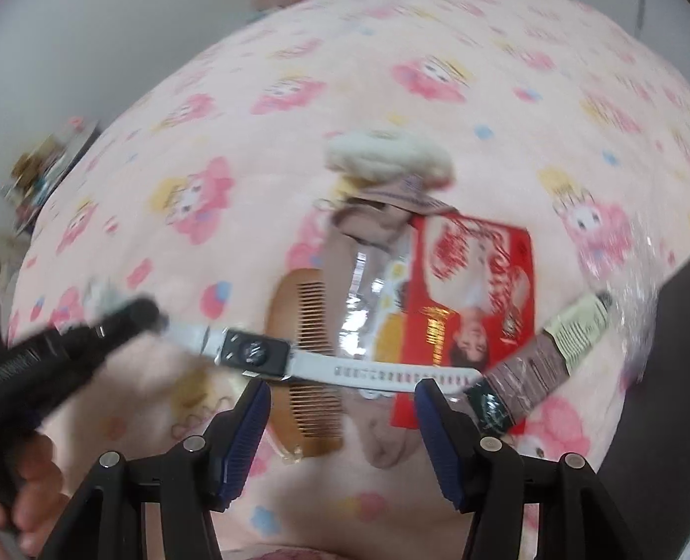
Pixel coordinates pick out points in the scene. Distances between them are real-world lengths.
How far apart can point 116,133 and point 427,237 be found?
0.60 metres

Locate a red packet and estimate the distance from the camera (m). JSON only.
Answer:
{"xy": [474, 287], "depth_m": 0.178}

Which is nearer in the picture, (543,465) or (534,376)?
(543,465)

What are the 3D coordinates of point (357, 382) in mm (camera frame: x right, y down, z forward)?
(7, 56, 161)

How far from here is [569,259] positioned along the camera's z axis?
178 millimetres

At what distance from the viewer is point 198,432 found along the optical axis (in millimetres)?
168

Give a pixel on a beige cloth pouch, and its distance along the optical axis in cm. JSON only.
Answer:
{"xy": [370, 222], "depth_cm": 20.4}

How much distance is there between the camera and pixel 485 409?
14.0cm

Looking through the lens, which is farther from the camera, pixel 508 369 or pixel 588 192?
pixel 588 192

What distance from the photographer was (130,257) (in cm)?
23.9

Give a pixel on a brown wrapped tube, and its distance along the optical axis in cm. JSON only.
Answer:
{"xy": [544, 357], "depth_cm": 14.3}

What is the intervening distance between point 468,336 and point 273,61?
17.32 inches

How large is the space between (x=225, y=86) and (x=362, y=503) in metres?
0.49

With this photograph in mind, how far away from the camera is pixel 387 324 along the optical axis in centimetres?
17.3

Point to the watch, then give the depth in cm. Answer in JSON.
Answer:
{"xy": [257, 352], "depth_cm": 16.4}

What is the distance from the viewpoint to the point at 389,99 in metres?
0.26

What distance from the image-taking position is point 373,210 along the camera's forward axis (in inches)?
8.21

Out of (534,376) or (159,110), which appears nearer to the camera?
(534,376)

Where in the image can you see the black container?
[683,350]

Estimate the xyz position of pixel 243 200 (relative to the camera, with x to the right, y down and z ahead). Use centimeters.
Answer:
(-8.5, -6.9, 24.4)

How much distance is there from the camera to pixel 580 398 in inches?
5.42

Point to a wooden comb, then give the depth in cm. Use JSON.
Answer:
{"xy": [296, 312], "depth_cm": 18.9}

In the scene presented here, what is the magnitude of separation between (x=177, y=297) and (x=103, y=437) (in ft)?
0.47
